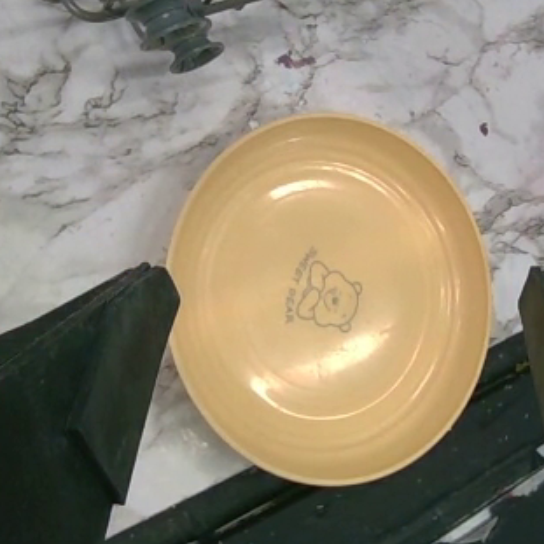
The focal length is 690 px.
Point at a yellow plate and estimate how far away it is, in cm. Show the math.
Pixel: (327, 265)
Edges: (329, 116), (329, 483)
Size in pixels = 483 − 116 = 367 px
Physical size ≈ 19.6 cm
Distance = focal length × physical size ÷ size in pixels = 690 × 19.6 ÷ 367 = 36.9 cm
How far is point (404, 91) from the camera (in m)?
0.45
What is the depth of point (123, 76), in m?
0.36
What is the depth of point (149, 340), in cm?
13.9
